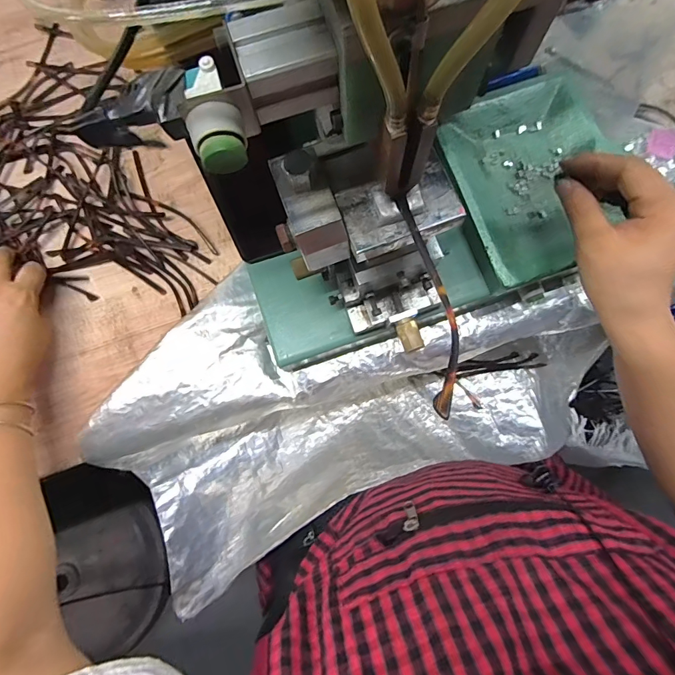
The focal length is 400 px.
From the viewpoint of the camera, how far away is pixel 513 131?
38.6cm

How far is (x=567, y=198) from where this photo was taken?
298 millimetres

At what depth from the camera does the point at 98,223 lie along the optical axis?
17.59 inches

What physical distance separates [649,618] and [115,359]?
465mm

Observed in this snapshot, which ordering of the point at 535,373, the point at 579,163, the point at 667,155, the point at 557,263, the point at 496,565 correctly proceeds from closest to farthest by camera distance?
1. the point at 496,565
2. the point at 579,163
3. the point at 557,263
4. the point at 667,155
5. the point at 535,373

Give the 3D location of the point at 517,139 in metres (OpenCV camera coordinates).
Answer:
(0.180, -0.197, 0.386)

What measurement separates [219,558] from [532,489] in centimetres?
31.9

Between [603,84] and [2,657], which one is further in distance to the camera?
[603,84]

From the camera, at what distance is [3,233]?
44.0cm

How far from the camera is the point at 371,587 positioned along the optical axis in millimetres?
241

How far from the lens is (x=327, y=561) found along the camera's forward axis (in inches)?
11.14

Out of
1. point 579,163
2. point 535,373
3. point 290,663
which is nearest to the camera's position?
point 290,663

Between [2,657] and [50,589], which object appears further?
[50,589]

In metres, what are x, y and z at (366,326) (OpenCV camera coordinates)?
(0.027, -0.011, 0.357)

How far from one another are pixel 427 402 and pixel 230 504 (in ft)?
0.864

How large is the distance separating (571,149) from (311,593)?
0.436m

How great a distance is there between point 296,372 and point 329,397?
4.7 cm

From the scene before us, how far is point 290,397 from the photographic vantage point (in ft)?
1.358

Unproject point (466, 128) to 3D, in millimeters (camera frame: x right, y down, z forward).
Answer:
(127, -205, 380)

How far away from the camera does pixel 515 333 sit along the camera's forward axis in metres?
0.420

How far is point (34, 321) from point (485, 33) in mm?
425

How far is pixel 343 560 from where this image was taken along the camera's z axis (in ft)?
0.894
